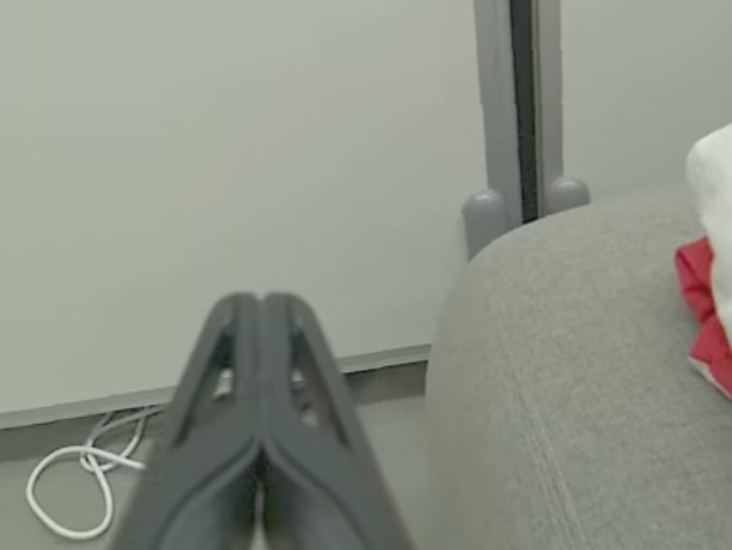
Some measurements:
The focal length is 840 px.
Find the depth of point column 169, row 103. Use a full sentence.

Relative to the camera, point column 169, row 103 sits at a depth of 0.737 metres.

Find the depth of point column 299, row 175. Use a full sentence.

Relative to the camera, point column 299, row 175 sits at a depth of 0.782 metres.

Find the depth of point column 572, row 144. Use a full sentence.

Relative to the camera, point column 572, row 144 sits at a depth of 0.798 metres.

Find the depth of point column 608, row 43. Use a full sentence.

Relative to the camera, point column 608, row 43 sits at a depth of 0.755 metres.

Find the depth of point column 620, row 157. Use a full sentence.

Relative to the camera, point column 620, row 157 sits at a depth of 0.810 metres.

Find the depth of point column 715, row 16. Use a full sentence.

Relative to the camera, point column 715, row 16 sits at a depth of 0.752 metres.

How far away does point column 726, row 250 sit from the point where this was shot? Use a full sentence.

Point column 726, row 250 has a depth from the camera of 0.311 metres.

